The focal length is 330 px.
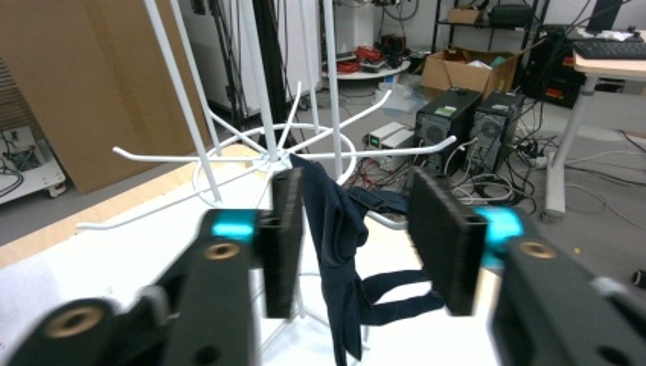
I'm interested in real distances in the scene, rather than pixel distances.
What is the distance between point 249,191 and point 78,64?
1.476 m

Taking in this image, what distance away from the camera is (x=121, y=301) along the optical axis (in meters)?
0.368

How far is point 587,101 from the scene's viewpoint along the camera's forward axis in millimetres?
1345

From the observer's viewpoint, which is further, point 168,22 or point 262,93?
point 168,22

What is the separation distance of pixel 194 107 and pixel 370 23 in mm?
1775

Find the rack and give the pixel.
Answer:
(267, 156)

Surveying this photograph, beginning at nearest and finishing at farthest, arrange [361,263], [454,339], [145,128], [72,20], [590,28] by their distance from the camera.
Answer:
[454,339] < [361,263] < [590,28] < [72,20] < [145,128]

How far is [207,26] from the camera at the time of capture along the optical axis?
78.15 inches

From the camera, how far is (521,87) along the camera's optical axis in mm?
2397

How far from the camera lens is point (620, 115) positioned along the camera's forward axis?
1.358 m

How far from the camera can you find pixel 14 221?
155.8 cm

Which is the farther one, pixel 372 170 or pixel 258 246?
pixel 372 170

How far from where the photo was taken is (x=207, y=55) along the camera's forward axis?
212.8 cm

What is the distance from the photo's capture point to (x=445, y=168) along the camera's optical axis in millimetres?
1550

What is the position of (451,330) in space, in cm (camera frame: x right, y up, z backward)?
(12.5, -14.4, -32.0)

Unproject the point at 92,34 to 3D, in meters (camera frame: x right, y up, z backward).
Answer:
(-1.034, 0.662, -1.471)

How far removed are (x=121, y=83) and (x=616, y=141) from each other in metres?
2.714

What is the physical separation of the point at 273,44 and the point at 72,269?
110.6cm
